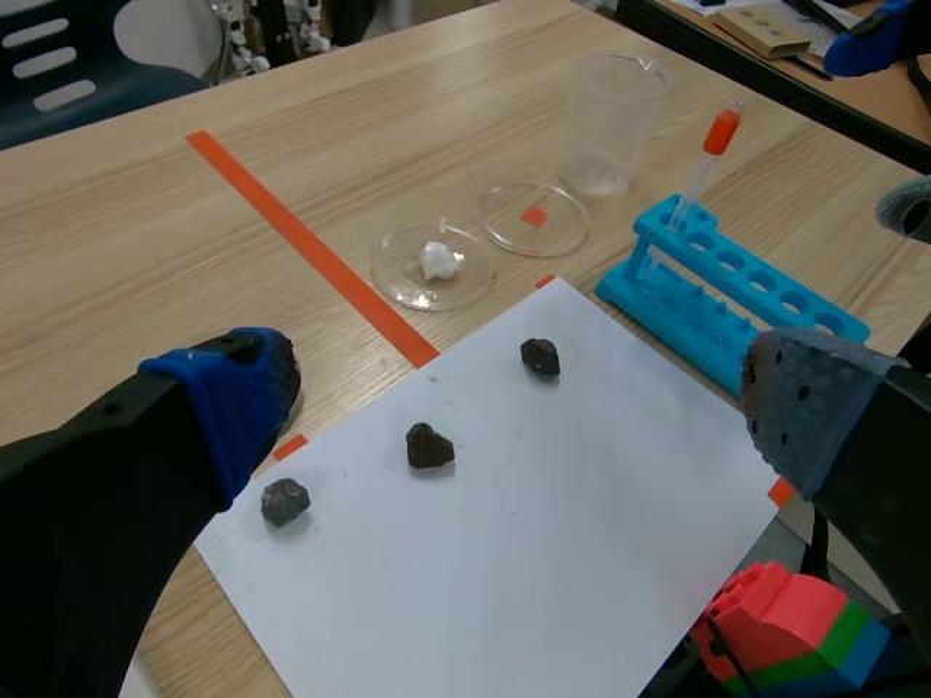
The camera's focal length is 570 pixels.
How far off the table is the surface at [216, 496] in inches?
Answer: around 8.2 in
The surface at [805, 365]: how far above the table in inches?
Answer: around 9.1 in
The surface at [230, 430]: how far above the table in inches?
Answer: around 8.4 in
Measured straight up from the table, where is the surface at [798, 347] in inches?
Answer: around 9.1 in
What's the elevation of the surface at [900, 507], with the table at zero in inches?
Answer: around 9.1 in
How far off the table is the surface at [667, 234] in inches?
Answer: around 2.9 in
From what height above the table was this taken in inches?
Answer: around 11.7 in
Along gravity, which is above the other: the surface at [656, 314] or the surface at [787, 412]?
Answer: the surface at [787, 412]
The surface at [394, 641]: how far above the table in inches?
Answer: around 0.0 in
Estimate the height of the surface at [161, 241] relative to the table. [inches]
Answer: around 0.0 in
